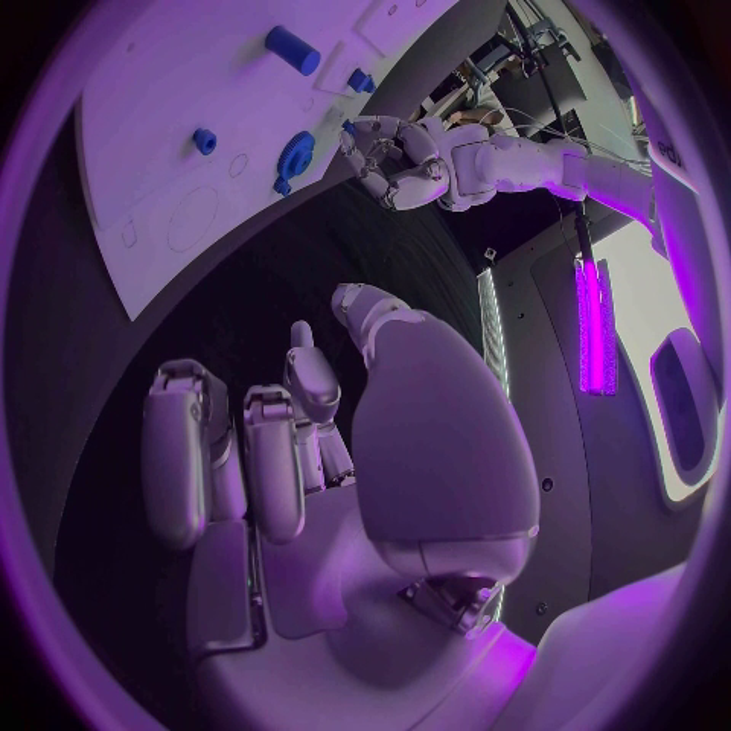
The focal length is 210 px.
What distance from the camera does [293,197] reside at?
0.38 meters

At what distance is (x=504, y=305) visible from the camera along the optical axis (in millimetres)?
2180

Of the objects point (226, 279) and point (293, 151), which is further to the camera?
point (226, 279)

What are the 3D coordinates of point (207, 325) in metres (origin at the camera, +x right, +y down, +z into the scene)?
(-0.229, -0.048, 0.256)

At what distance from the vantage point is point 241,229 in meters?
0.29

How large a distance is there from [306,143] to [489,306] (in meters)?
2.79

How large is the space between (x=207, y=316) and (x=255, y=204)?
148 mm

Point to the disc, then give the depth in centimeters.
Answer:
(294, 157), 20.5 centimeters

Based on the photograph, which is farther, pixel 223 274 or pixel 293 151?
pixel 223 274

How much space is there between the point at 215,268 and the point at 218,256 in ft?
0.06

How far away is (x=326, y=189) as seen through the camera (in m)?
0.49

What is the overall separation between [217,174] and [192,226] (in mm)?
50

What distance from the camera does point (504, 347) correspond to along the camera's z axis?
199.3 cm

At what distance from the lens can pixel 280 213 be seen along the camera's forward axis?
14.35 inches

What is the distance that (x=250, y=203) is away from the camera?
21.5cm

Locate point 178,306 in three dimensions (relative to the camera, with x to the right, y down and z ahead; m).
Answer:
(-0.257, -0.066, 0.219)

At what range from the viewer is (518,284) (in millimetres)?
2116
